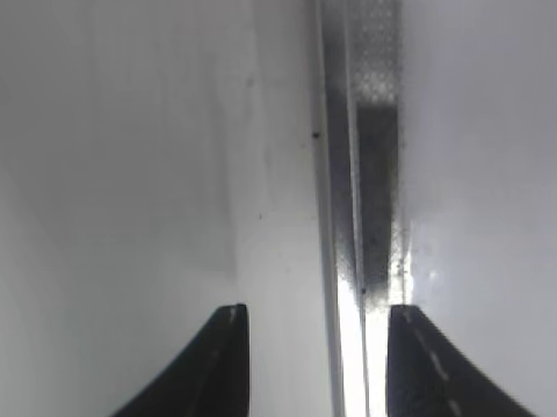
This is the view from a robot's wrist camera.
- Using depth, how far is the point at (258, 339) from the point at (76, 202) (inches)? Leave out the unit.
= 2.3
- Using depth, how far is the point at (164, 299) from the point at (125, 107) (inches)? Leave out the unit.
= 1.9
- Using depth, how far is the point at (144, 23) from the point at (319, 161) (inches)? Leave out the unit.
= 1.9
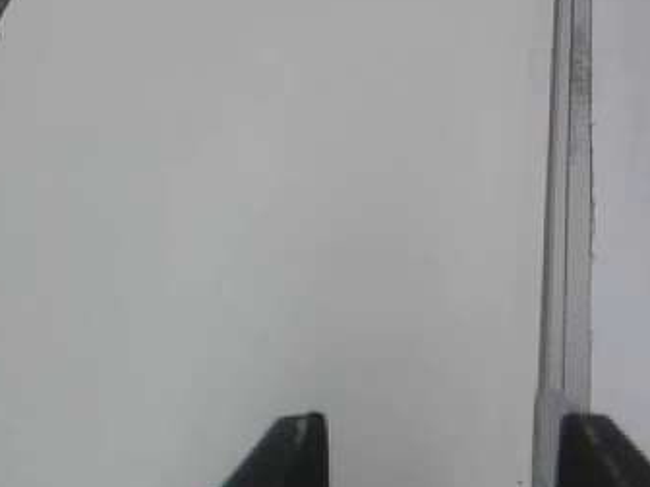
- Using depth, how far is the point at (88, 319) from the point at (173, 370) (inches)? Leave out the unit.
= 1.8
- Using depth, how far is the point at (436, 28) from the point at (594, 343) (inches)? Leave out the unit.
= 8.0
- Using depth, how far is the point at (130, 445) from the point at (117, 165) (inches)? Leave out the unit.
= 5.8
